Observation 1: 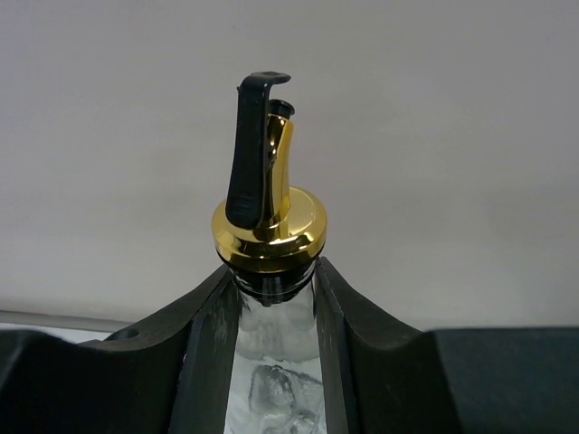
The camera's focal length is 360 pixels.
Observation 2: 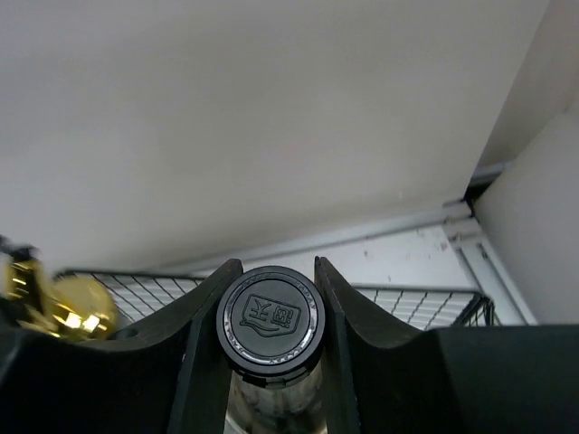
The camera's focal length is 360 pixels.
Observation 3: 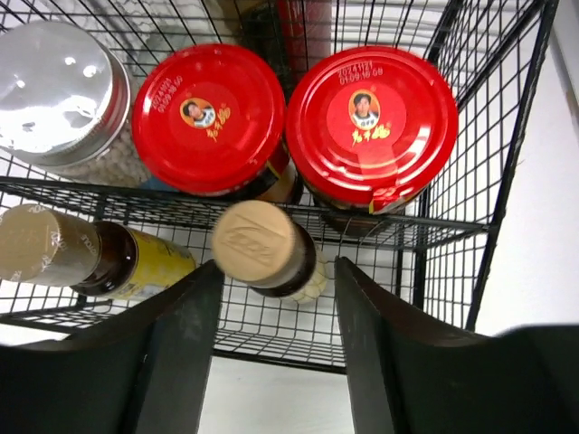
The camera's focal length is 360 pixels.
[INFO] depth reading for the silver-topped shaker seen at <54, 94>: 136 mm
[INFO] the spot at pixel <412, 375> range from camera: 54 mm
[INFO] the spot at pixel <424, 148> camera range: 130 mm
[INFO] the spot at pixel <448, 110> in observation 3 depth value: 132 mm
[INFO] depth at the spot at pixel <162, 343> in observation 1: 65 mm
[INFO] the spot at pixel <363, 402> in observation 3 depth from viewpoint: 92 mm
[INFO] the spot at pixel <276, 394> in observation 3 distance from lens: 286 mm
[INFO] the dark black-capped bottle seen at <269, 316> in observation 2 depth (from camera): 102 mm
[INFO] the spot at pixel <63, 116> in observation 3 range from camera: 135 mm
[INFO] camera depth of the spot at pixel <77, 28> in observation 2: 257 mm
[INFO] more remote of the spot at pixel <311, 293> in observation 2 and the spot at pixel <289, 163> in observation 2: The spot at pixel <289, 163> in observation 2
